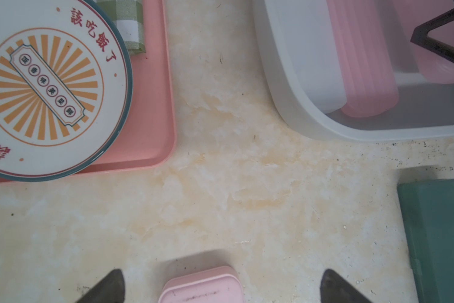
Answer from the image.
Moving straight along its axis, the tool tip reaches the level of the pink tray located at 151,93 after 20.1 centimeters.
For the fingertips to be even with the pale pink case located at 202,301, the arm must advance 6.1 centimeters.
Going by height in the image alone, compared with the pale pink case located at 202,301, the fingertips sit higher.
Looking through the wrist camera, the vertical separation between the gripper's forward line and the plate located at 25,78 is 6.1 centimeters up.
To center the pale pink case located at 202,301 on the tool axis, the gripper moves 1.4 centimeters to the left and 12.7 centimeters down.
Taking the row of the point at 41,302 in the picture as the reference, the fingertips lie above it.
